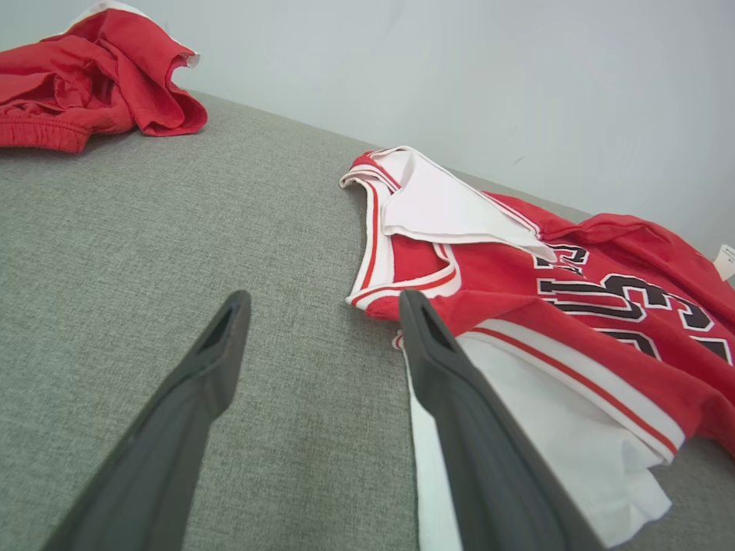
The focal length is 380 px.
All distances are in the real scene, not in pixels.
The distance from the point at (501, 84) to the point at (294, 68) is 29 cm.
The camera's distance to the point at (6, 275) comes out to 15 cm.
The camera's distance to the point at (47, 270) comes out to 15 cm.
